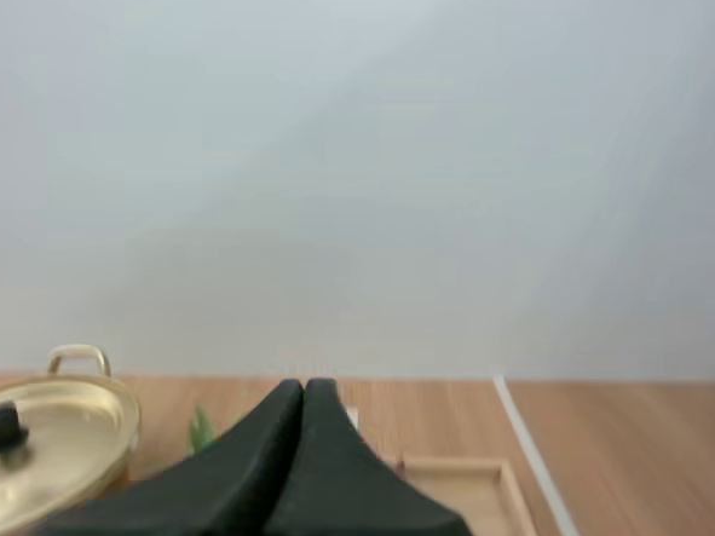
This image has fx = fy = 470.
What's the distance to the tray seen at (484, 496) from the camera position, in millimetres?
362
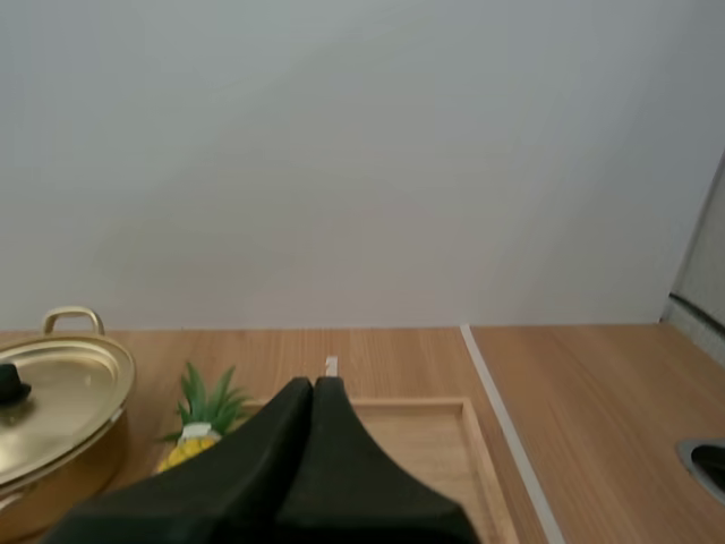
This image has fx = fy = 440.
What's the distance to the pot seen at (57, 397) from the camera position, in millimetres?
331
